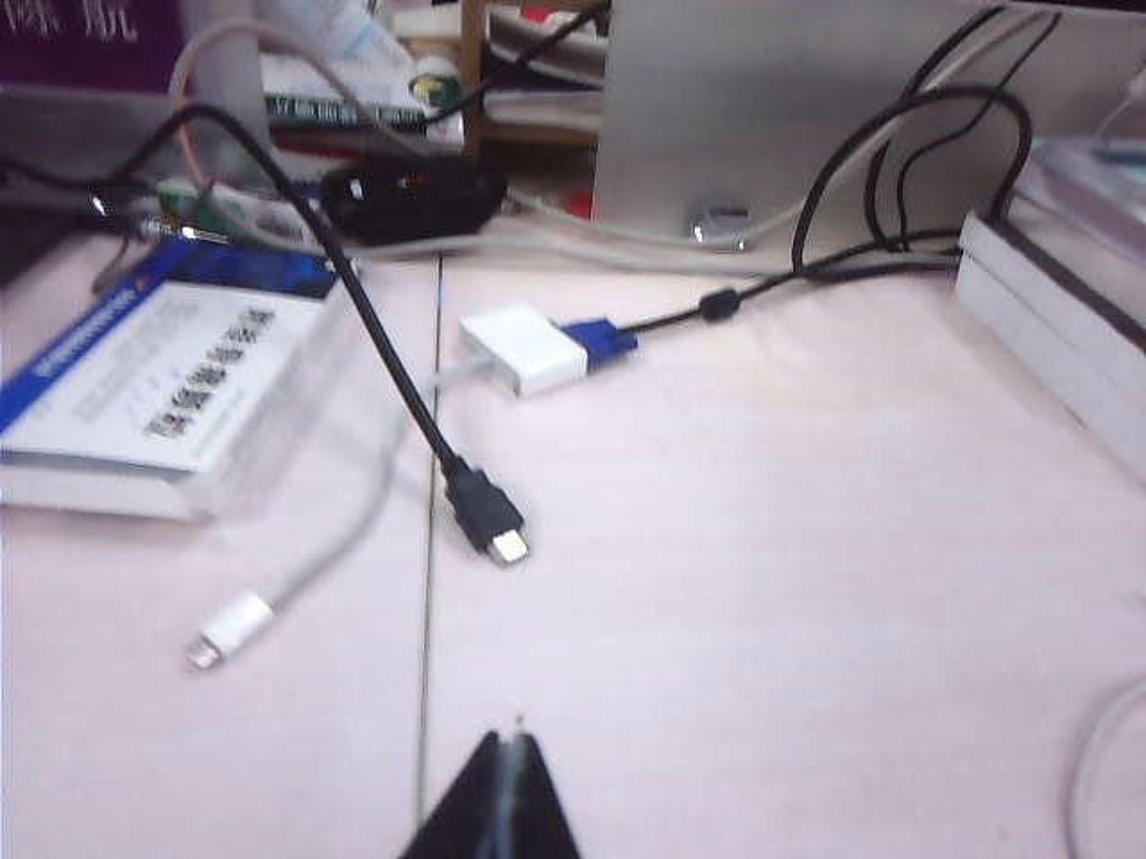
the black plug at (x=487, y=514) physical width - 0.8 in
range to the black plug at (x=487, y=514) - 11.6 in
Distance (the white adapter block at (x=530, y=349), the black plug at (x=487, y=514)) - 4.7 in
